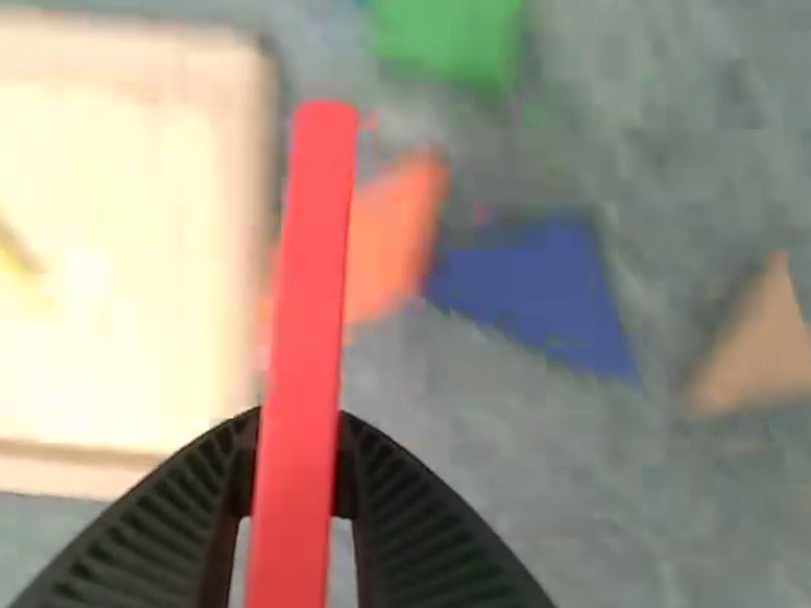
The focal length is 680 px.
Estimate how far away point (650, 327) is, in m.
0.19
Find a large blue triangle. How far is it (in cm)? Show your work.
Position in the image: (531, 280)
Opposite edges: (525, 343), (582, 217)
Span in pixels = √((582 - 525)² + (343 - 217)²) = 138 px
Actual span ≈ 3.7 cm
Distance = focal length · actual span / span in pixels = 680 · 3.7 / 138 = 18.2 cm
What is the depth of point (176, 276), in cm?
18.4
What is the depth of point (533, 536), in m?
0.20
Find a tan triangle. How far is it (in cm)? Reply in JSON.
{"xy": [756, 366], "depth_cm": 18.3}
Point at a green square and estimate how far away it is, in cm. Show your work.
Position in the image: (447, 17)
Opposite edges: (375, 26), (522, 26)
Span in pixels = 522 - 375 = 147 px
Actual span ≈ 3.8 cm
Distance = focal length · actual span / span in pixels = 680 · 3.8 / 147 = 17.6 cm
